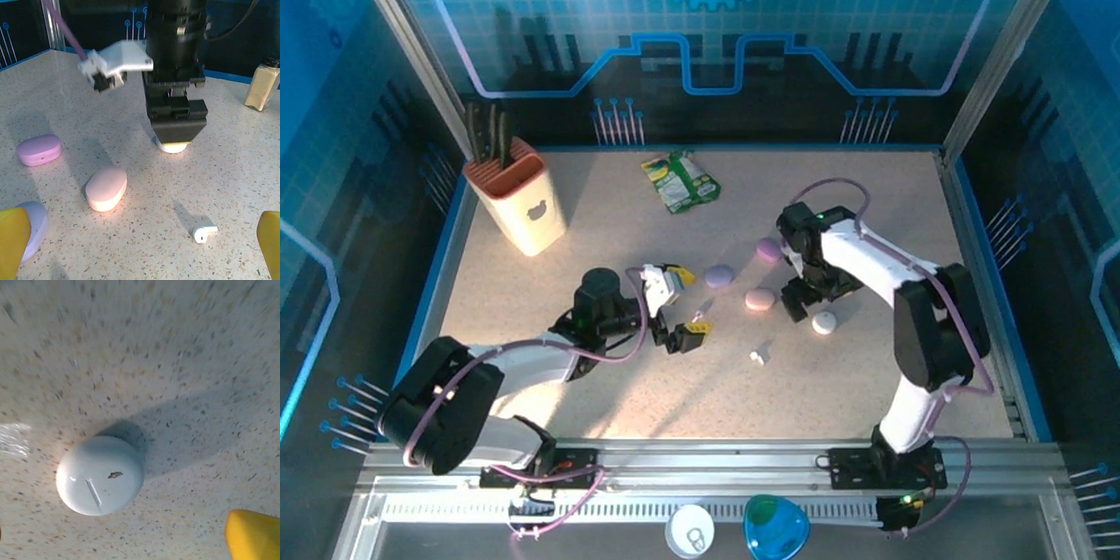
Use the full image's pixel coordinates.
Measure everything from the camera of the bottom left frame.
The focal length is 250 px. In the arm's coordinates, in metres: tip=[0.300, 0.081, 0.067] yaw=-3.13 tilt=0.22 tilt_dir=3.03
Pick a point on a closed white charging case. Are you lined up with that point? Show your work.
Closed white charging case: pixel (101, 475)
Where the gripper would land: (96, 469)
Gap right in the picture ≈ 0.003 m
Gap up in the picture ≈ -0.004 m
Picture right, in the arm's axes = (cos(yaw), sin(yaw)) = (cos(-3.13), sin(-3.13)) = (-1.000, -0.012)
Picture up, in the arm's axes = (-sin(yaw), cos(yaw)) = (0.012, -1.000)
Move = gap right × picture right + gap up × picture up = 0.003 × (-1.000, -0.012) + (-0.004) × (0.012, -1.000) = (-0.003, 0.004) m
New position = tip + move = (0.300, 0.081) + (-0.003, 0.004) = (0.297, 0.085) m
Length of the move = √((-0.003)² + 0.004²) = 0.005 m
Lined up (within 0.02 m)? 0.005 < 0.02, so yes
